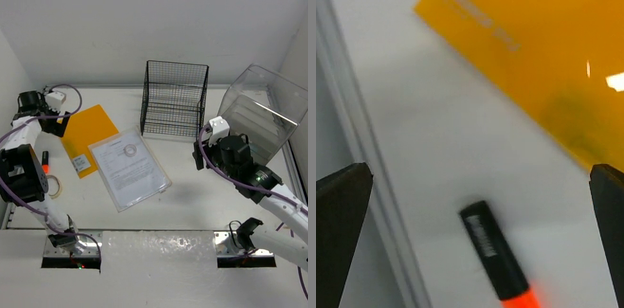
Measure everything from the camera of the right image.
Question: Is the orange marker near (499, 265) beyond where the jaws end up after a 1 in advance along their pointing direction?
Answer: nope

